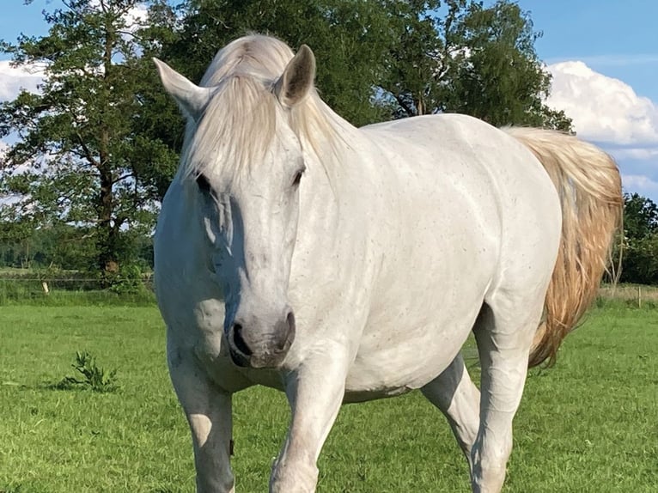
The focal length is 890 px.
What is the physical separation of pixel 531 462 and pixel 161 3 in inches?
1226

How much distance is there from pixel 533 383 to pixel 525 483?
5.10 m

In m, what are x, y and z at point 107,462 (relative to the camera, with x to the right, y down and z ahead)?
(-1.46, 1.43, 5.91)

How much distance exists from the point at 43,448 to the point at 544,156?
3969 mm

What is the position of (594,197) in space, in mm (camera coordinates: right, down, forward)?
(1430, -267, 4820)

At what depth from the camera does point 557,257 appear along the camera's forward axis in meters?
4.52

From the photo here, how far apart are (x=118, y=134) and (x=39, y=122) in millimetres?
2603

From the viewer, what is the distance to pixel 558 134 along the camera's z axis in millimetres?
5070

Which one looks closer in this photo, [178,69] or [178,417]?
[178,417]

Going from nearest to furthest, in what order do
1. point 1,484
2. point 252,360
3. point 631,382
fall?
point 252,360, point 1,484, point 631,382

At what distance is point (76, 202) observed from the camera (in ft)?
101

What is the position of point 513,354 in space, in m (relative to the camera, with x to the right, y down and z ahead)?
(0.86, 0.50, 4.17)

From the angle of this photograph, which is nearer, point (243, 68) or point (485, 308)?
point (243, 68)

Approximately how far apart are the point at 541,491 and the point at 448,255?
2342 millimetres

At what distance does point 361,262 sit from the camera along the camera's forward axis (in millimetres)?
2947

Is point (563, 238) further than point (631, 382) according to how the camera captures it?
No

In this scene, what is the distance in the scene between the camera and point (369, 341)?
3195mm

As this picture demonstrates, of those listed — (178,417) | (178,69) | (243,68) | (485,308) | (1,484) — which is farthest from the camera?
(178,69)

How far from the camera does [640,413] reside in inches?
327

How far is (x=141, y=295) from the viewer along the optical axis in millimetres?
25781

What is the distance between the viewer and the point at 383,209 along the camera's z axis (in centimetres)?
312

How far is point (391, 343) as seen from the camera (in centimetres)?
329

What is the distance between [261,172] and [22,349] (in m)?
11.9
